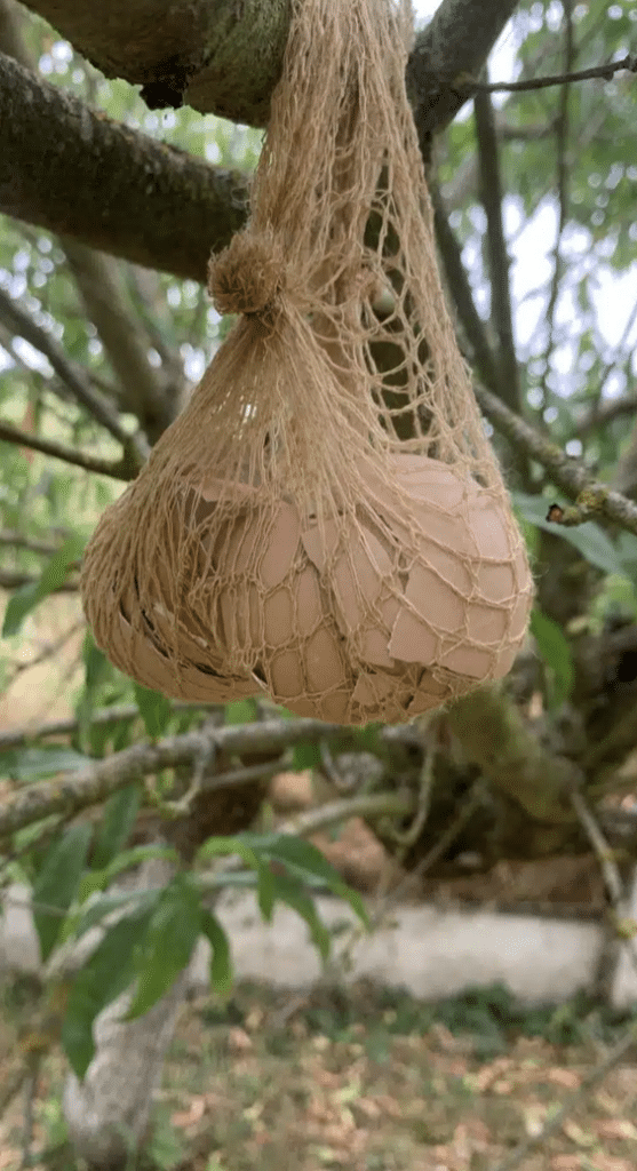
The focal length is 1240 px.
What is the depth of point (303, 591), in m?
0.338
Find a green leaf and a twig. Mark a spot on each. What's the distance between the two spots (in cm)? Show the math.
Green leaf: pixel (100, 987), depth ≈ 53.1 cm
Twig: pixel (496, 246), depth ≈ 57.1 cm
Gap across the image ≈ 37.3 cm
Depth gap = 57.1 - 53.1 = 4.0 cm
Total distance = √(gap across the image² + depth gap²) = √(37.3² + 4.0²) = 37.5 cm
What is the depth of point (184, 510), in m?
0.352
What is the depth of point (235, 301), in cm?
35.0
